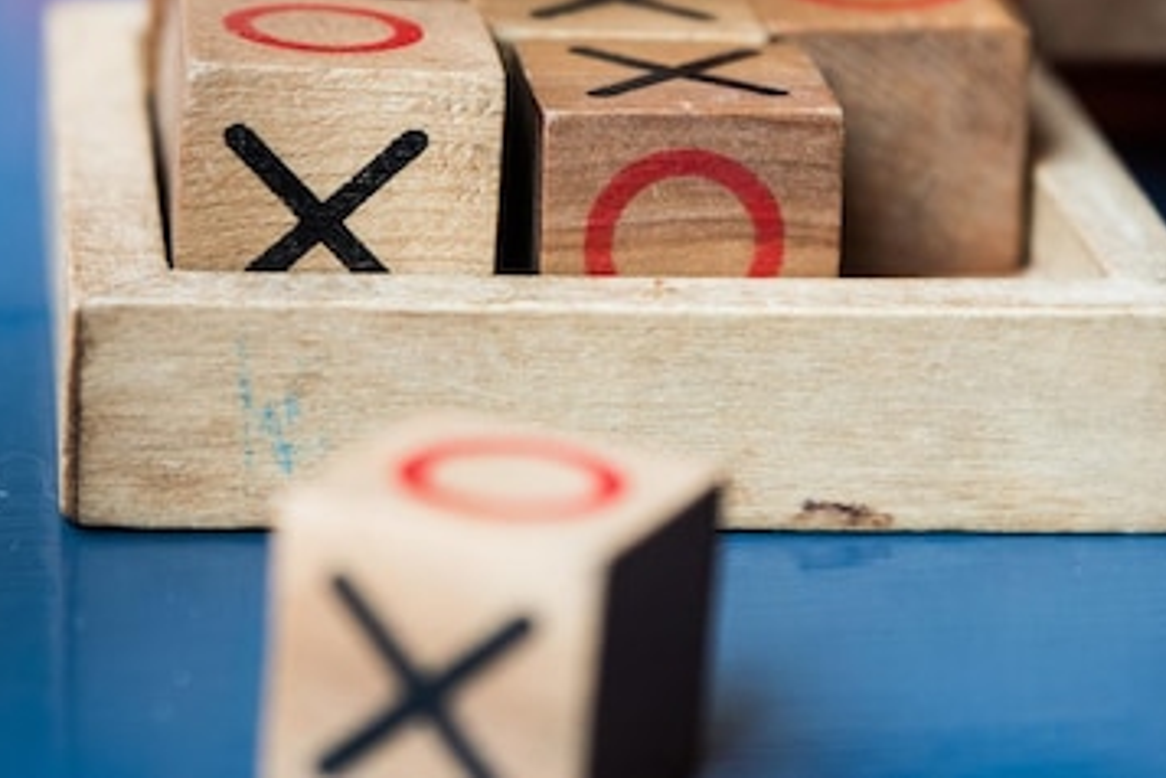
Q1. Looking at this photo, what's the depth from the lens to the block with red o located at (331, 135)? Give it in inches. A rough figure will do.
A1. About 15in

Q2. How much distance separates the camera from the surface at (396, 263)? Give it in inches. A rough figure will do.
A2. About 15in

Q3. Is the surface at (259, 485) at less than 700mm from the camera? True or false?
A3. True

